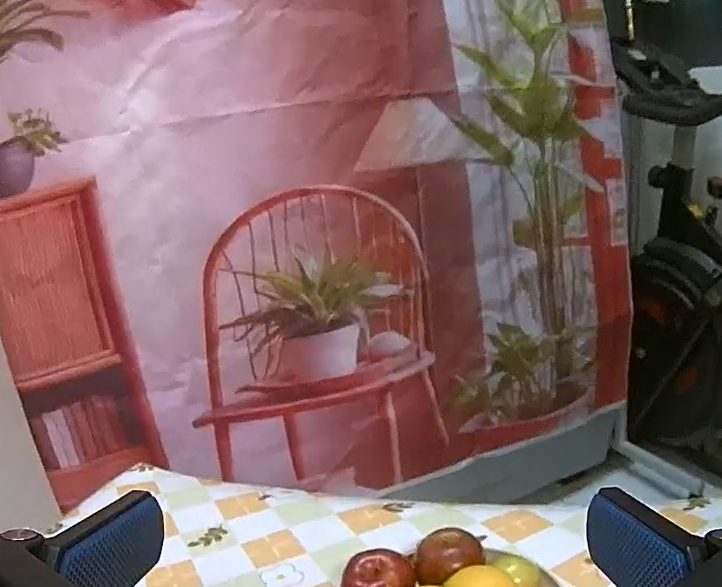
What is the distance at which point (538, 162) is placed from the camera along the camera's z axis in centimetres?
125.1

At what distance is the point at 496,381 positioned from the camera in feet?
4.274

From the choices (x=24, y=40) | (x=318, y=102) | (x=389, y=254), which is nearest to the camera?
(x=24, y=40)

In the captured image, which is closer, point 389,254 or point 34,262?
point 34,262

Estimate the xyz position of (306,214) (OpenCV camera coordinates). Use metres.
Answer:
(-0.092, -0.134, 1.094)

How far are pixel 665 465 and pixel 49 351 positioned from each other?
4.357ft

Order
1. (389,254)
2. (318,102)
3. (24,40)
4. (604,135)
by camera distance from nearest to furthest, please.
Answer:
(24,40), (318,102), (389,254), (604,135)

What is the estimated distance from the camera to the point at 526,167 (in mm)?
1242

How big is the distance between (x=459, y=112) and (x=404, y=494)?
29.52 inches

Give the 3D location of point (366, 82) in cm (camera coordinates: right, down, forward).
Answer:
(0.9, -36.6, 109.2)

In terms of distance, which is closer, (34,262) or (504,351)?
(34,262)

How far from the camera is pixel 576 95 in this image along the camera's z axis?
1258 mm

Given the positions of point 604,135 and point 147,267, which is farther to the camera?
point 604,135

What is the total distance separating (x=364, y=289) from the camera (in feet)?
3.801

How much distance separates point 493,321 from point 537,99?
45.3 cm

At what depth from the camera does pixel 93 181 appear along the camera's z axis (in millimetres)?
950

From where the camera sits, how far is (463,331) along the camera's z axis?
1.255 m

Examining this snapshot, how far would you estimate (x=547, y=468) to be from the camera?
1.419 meters

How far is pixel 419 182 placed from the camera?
3.817 ft

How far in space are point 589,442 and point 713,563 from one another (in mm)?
1500

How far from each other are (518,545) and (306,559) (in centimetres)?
21.0

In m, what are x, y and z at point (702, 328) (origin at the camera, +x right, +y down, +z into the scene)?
(0.740, 0.066, 1.279)

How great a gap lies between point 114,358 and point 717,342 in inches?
47.30
